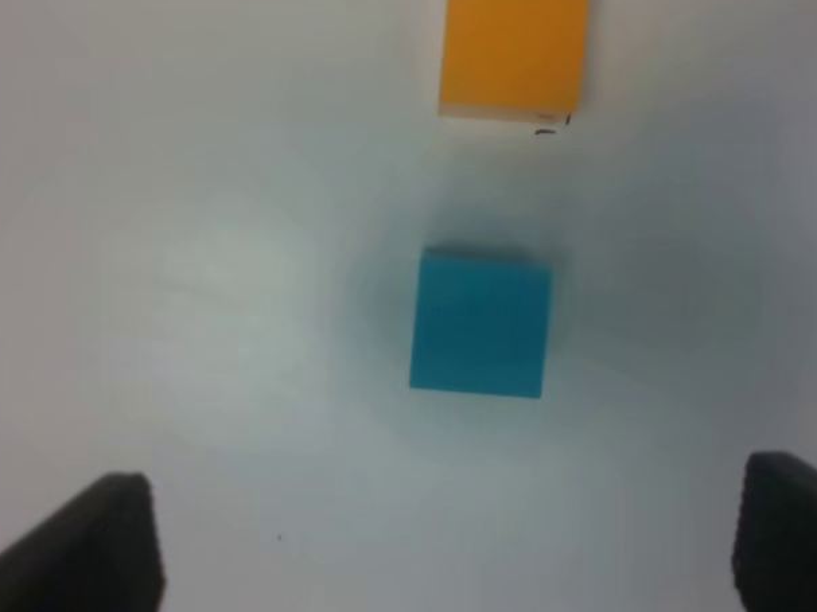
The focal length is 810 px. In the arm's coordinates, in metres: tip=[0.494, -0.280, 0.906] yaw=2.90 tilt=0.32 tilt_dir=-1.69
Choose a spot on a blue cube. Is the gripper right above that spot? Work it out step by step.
Blue cube: at (481, 322)
Going straight down, the gripper lands at: (438, 372)
Error right in the image ≈ 0.013 m
Error up in the image ≈ 0.015 m
Image right, in the arm's axes = (cos(yaw), sin(yaw)) = (cos(2.90), sin(2.90)) = (-0.971, 0.239)
Image up, in the arm's axes = (-sin(yaw), cos(yaw)) = (-0.239, -0.971)
Move = error right × image right + error up × image up = 0.013 × (-0.971, 0.239) + 0.015 × (-0.239, -0.971) = (-0.016, -0.011) m
Goal = tip + move = (0.494, -0.280) + (-0.016, -0.011) = (0.478, -0.291) m
Length of the move = √((-0.016)² + (-0.011)²) = 0.019 m
Lined up (within 0.02 m)? 0.019 < 0.02, so yes
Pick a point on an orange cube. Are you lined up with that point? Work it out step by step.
Orange cube: at (514, 41)
Going straight down, the gripper lands at: (438, 372)
Error right in the image ≈ 0.022 m
Error up in the image ≈ 0.095 m
Image right, in the arm's axes = (cos(yaw), sin(yaw)) = (cos(2.90), sin(2.90)) = (-0.971, 0.239)
Image up, in the arm's axes = (-sin(yaw), cos(yaw)) = (-0.239, -0.971)
Move = error right × image right + error up × image up = 0.022 × (-0.971, 0.239) + 0.095 × (-0.239, -0.971) = (-0.044, -0.087) m
Goal = tip + move = (0.494, -0.280) + (-0.044, -0.087) = (0.450, -0.367) m
Length of the move = √((-0.044)² + (-0.087)²) = 0.097 m
Lined up (within 0.02 m)? 0.097 ≥ 0.02, so no
